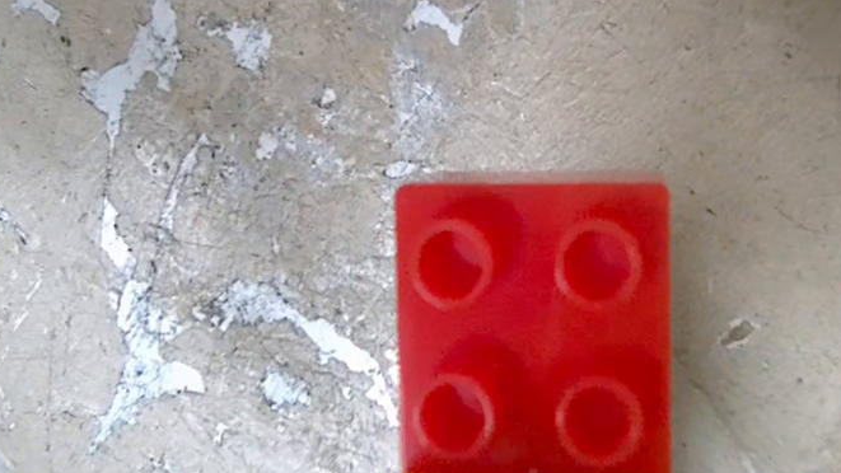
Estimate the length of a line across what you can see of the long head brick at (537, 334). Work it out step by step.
Real size ≈ 3.2 cm
Opposite edges: (398, 334), (671, 334)
Size in pixels = 671 - 398 = 273 px
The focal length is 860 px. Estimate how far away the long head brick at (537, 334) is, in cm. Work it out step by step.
Depth = focal length * real size / size in pixels = 860 * 3.2 / 273 = 10.1 cm
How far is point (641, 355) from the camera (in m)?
0.097
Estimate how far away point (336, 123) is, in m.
0.240
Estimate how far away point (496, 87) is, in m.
0.233
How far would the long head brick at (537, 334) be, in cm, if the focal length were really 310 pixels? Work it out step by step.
Depth = focal length * real size / size in pixels = 310 * 3.2 / 273 = 3.6 cm
